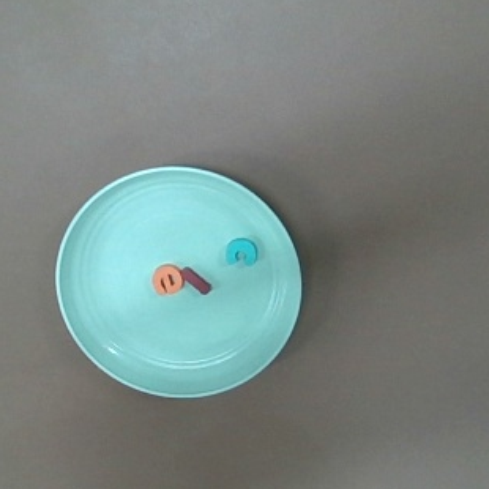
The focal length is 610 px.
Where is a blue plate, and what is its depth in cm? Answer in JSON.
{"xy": [186, 343], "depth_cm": 52.6}
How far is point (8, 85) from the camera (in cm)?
46.7
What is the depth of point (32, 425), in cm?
56.1
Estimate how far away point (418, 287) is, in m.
0.516
